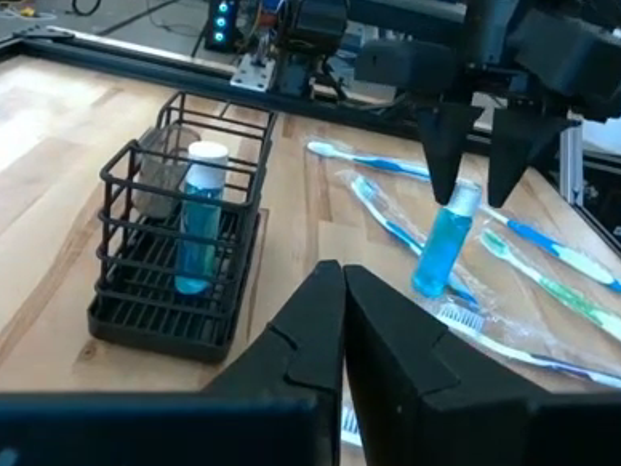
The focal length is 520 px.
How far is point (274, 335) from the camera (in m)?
0.07
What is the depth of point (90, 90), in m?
0.62
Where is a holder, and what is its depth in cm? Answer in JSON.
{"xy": [149, 317], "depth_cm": 29.0}
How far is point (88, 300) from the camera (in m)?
0.31
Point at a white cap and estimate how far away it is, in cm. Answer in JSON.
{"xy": [210, 151], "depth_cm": 28.8}
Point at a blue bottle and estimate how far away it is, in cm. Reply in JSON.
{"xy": [429, 279], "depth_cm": 38.8}
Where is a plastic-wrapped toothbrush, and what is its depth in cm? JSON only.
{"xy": [330, 149], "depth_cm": 60.7}
